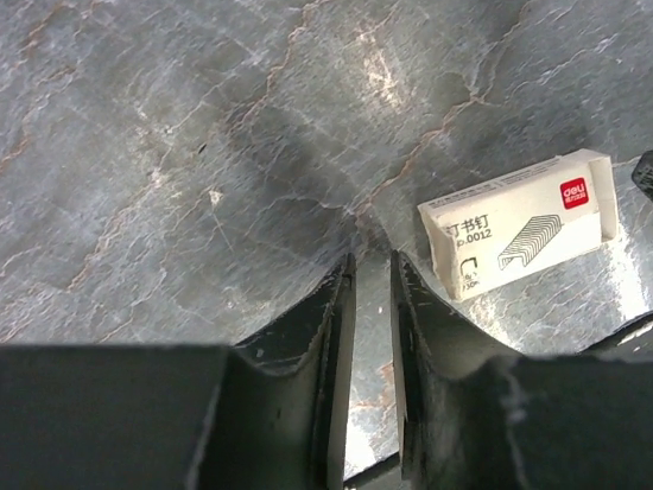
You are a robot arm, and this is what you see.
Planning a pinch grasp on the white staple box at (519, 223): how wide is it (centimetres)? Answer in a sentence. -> From the image, the width of the white staple box at (519, 223) is estimated at 3.3 centimetres.
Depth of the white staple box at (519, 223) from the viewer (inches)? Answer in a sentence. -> The range from the camera to the white staple box at (519, 223) is 5.6 inches.
